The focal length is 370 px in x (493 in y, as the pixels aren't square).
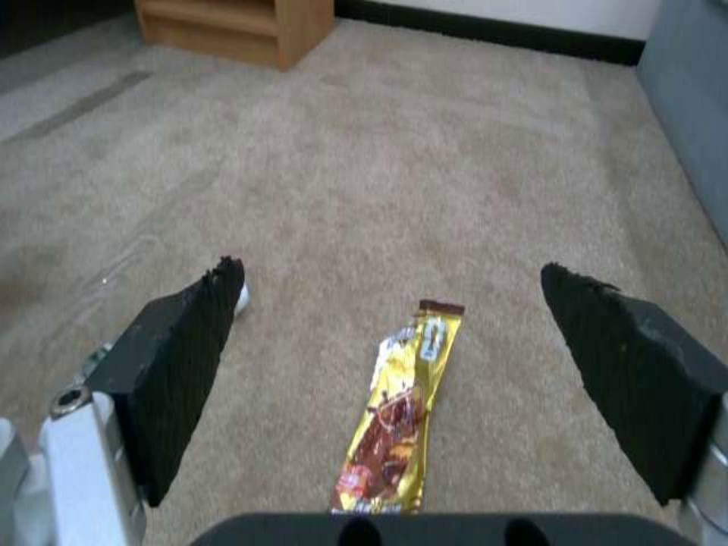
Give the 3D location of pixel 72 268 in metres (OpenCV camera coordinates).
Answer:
(-0.359, -0.007, 0.450)

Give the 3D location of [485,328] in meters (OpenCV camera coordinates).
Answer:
(0.137, 0.045, 0.419)

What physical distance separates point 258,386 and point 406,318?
6.70 inches

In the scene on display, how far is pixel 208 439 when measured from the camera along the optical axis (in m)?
0.328

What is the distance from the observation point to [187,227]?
50.7cm

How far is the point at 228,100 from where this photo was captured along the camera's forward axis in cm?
76.1

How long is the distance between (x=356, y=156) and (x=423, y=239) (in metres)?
0.200

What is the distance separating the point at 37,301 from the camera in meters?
0.416

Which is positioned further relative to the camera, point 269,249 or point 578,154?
point 578,154

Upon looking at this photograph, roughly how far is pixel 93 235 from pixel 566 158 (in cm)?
75.8

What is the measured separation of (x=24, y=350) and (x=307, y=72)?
0.684 m

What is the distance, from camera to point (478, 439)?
33.8 centimetres

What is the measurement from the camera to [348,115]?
740 mm

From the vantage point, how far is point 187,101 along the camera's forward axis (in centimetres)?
75.3

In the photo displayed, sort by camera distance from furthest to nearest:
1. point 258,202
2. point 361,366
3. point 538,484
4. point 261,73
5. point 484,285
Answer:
1. point 261,73
2. point 258,202
3. point 484,285
4. point 361,366
5. point 538,484

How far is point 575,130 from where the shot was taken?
743 mm

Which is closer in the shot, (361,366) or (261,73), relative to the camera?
(361,366)

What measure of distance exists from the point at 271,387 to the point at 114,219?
327 millimetres

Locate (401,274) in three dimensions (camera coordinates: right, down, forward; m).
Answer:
(0.046, -0.001, 0.466)

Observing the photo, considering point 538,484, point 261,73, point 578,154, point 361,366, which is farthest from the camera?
point 261,73

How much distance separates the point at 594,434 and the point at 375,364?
21.1 cm

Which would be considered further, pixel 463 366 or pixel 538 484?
pixel 463 366

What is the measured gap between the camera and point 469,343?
0.406m
